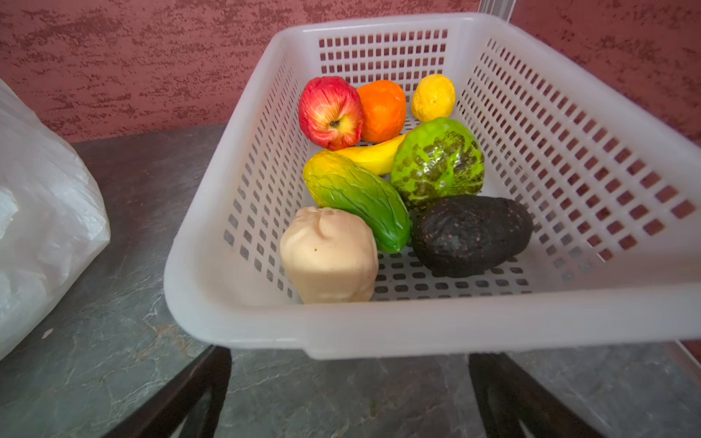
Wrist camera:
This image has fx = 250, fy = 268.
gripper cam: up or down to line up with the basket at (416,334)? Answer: Should be up.
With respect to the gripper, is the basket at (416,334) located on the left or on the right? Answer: Right, that's it.
